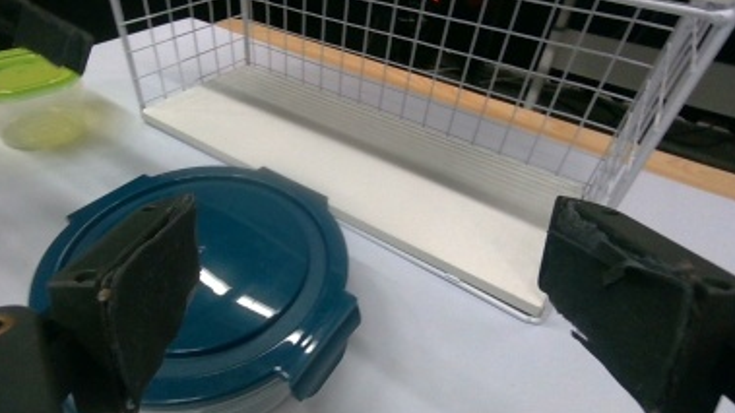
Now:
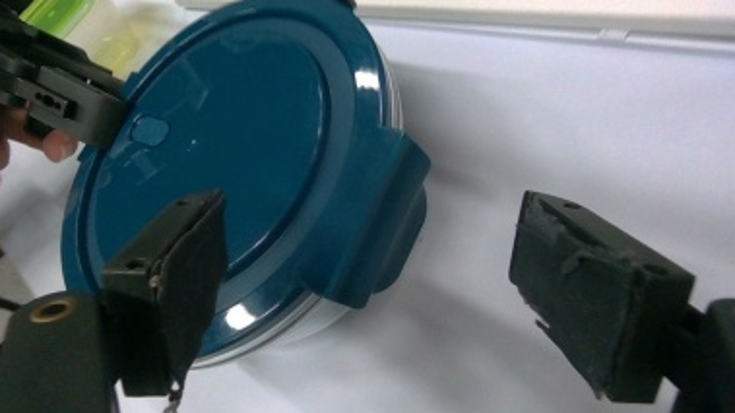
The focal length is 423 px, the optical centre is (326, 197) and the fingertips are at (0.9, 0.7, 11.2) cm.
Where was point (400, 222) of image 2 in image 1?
[337, 349]
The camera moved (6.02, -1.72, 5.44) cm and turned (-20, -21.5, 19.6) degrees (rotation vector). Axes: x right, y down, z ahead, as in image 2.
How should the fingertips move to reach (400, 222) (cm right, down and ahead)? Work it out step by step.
Match in image 1: (337, 349)
Lens distortion: small
With the camera's turn undone = (337, 349) rotated by (20, 21.5, -19.6) degrees = (527, 162)
Parallax in x = 527 - 400 = 127 px
Pixels from centre = 527 - 326 = 201 px
Depth = (focal length * move right - pixels from centre * move ahead) / parallax = (423 * 6.02 - 201 * 5.44) / 127 = (2546.46 - 1093.44) / 127 = 1453.02 / 127 = 11.4 cm
Right of the camera = (x - centre x) * depth / focal length = (400 - 326) * 11.4 / 423 = 2.0 cm
Down from the camera = (y - centre y) * depth / focal length = (222 - 197) * 11.4 / 423 = 0.7 cm
From the fingertips = (right, down, depth) - fingertips = (2.0, 0.7, 11.4) - (0.9, 0.7, 11.2) = (1.1, 0.0, 0.2) cm
Between the fingers? yes
